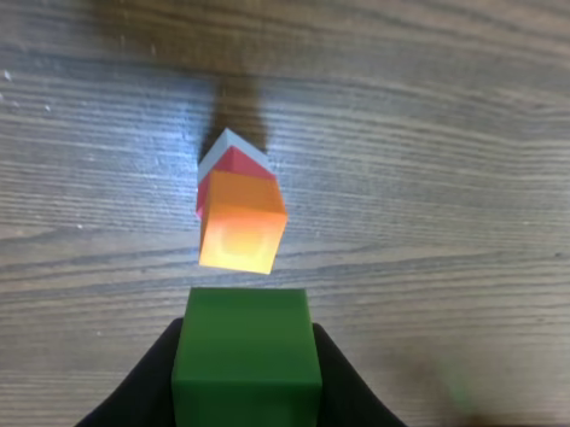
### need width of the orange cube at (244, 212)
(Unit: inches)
I'd put it at 1.1 inches.

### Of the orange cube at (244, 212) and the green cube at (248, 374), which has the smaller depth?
The nearer one is the green cube.

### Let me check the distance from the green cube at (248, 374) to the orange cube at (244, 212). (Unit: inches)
Just about 2.7 inches.

